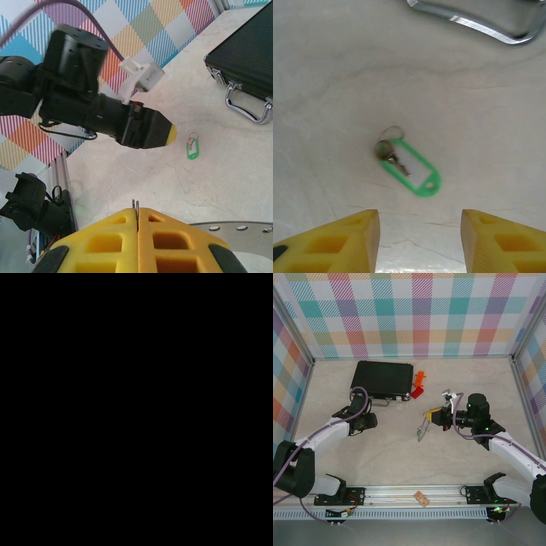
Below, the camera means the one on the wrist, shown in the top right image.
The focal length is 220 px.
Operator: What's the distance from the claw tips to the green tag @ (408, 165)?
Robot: 6 cm.
